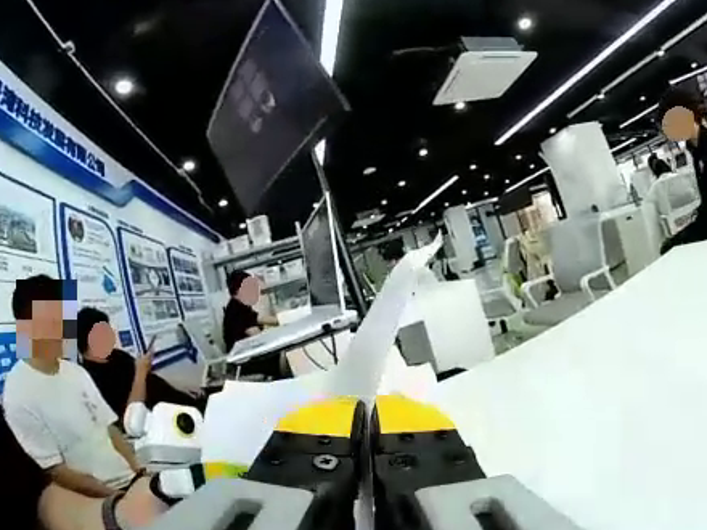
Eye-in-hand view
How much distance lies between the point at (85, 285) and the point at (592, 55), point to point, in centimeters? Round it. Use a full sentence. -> The vector from the point at (85, 285) to the point at (592, 55) has a length of 549 cm.
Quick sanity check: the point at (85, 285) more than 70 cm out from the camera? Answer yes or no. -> yes
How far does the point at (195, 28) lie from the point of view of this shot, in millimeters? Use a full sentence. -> Measured from the camera, the point at (195, 28) is 1813 mm away.
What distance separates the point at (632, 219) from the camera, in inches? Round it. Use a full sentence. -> The point at (632, 219) lies at roughly 93 in from the camera.
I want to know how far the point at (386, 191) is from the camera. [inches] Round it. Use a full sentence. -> The range from the camera to the point at (386, 191) is 205 in.
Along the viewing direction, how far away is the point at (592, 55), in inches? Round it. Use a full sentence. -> The range from the camera to the point at (592, 55) is 110 in.
